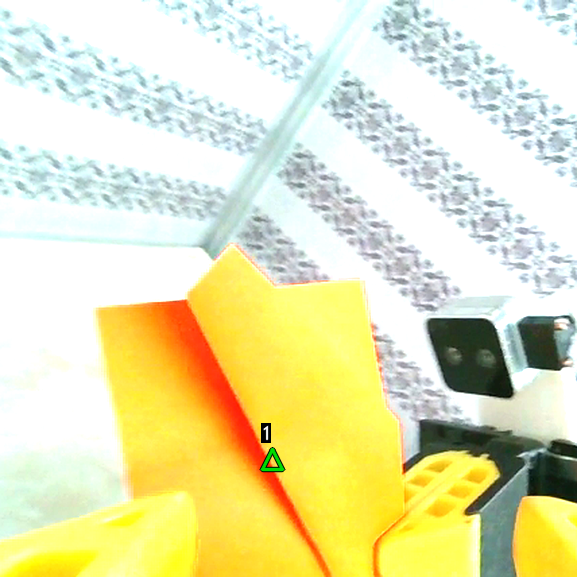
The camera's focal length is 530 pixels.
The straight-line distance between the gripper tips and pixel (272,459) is 8 centimeters.
